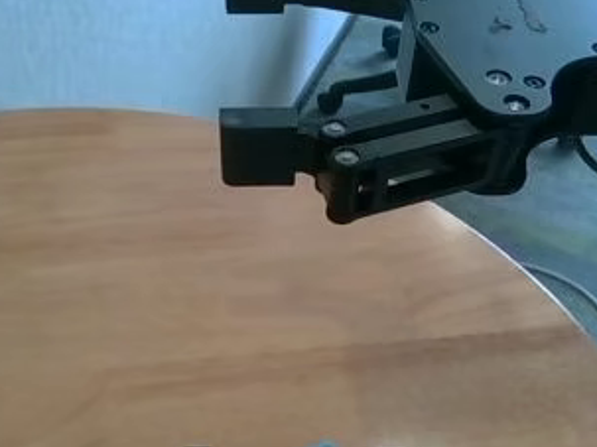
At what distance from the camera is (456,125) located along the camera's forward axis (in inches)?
7.22

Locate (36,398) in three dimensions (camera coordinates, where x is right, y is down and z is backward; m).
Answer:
(-0.118, 0.079, -0.337)

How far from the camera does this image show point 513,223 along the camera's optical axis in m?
1.669

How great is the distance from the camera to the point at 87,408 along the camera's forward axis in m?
0.334

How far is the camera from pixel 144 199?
0.450 metres

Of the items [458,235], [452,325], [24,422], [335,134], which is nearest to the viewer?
[335,134]

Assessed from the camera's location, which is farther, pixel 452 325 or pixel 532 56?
pixel 452 325

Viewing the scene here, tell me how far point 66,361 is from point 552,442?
0.732 feet

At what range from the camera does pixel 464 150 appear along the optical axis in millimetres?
184

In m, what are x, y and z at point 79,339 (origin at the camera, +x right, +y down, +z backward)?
(-0.106, 0.056, -0.365)

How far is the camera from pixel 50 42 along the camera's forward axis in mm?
817

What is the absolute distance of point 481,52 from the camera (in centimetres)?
19.7

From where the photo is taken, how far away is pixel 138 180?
0.465 meters

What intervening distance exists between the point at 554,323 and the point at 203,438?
0.612 feet

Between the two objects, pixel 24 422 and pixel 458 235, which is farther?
pixel 458 235

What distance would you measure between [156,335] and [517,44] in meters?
0.233

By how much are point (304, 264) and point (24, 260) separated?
5.90 inches

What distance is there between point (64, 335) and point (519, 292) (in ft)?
0.766

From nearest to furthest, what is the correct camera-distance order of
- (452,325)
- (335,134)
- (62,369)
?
1. (335,134)
2. (62,369)
3. (452,325)

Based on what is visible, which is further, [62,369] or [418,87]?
[62,369]

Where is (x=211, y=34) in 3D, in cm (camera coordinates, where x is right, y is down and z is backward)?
(-14.2, -30.4, -127.1)

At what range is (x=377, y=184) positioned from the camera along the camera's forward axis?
0.179 metres

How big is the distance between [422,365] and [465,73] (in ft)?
0.676
